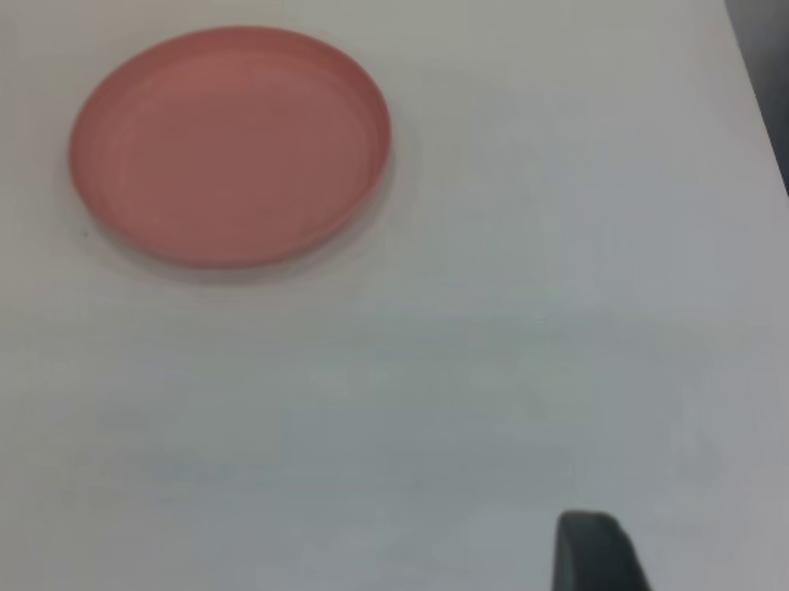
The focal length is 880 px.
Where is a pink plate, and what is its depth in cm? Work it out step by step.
Location: (232, 146)
Opposite edges: (70, 147), (390, 147)
Apparent span = 390 − 70 = 320 px
Real span ≈ 20.7 cm
Distance from the camera = focal length × real span / apparent span = 880 × 20.7 / 320 = 56.9 cm
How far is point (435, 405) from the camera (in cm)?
48.3
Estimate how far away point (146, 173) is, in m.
0.574
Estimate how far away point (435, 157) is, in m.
0.579
